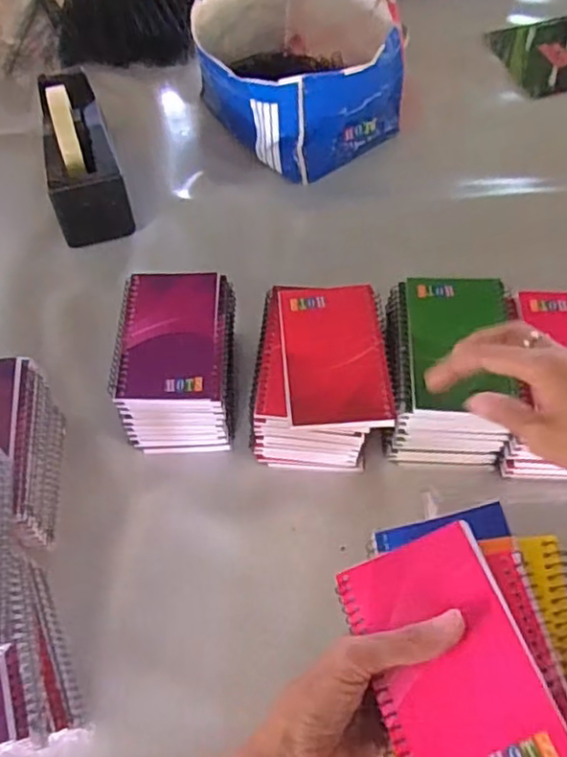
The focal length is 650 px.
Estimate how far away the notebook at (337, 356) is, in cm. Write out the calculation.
Edge pixels: (337, 287), (337, 426)
Real size ≈ 11.5 cm
Size in pixels = 426 − 287 = 139 px
Distance from the camera = focal length × real size ÷ size in pixels = 650 × 11.5 ÷ 139 = 53.8 cm
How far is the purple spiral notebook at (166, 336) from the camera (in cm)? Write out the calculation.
Edge pixels: (166, 273), (166, 399)
Real size ≈ 10.9 cm
Size in pixels = 399 − 273 = 126 px
Distance from the camera = focal length × real size ÷ size in pixels = 650 × 10.9 ÷ 126 = 56.2 cm
